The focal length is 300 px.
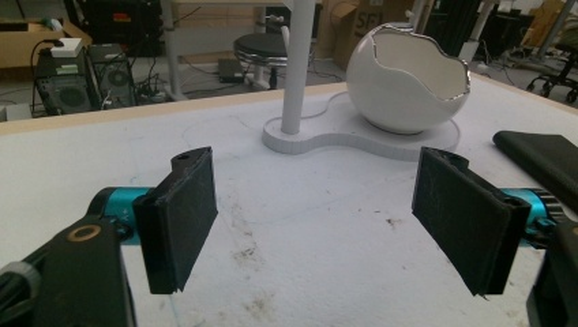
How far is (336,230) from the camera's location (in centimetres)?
22.9

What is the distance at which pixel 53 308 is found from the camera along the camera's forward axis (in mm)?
45

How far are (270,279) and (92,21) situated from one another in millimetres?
2767

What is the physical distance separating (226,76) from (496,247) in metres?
2.212

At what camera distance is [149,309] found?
0.541ft

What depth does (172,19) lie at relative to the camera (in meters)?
1.543

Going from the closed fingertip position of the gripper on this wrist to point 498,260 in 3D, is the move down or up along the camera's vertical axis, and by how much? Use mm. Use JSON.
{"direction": "down", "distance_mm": 16}

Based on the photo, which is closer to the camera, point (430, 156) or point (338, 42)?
point (430, 156)

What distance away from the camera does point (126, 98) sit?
1468mm

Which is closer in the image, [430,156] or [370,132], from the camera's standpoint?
[430,156]

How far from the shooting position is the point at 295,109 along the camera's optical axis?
0.306 m

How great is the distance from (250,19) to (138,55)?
3.582 feet

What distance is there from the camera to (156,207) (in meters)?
0.069

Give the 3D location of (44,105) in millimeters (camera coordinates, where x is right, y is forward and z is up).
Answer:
(-978, 1172, 232)

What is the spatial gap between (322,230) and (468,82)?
0.791 feet

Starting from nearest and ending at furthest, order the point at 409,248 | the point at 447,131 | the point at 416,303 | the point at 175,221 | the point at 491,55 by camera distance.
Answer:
the point at 175,221 < the point at 416,303 < the point at 409,248 < the point at 447,131 < the point at 491,55

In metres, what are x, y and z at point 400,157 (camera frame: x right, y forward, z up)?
(0.120, 0.321, 0.007)

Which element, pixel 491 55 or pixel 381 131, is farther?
pixel 491 55

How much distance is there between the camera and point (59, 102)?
46.81 inches

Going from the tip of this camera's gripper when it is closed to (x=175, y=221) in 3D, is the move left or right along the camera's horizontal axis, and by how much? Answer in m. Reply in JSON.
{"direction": "left", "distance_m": 0.038}

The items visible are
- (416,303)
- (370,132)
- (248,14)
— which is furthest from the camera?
(248,14)

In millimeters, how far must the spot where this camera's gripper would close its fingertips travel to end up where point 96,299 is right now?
79

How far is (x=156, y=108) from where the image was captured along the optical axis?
366mm

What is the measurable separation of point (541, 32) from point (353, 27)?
2.704 metres

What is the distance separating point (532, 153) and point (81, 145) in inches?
18.87

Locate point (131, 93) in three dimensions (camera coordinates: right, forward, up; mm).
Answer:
(-786, 1467, 351)

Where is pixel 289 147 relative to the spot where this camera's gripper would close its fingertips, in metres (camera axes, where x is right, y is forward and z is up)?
(-0.009, 0.194, 0.024)
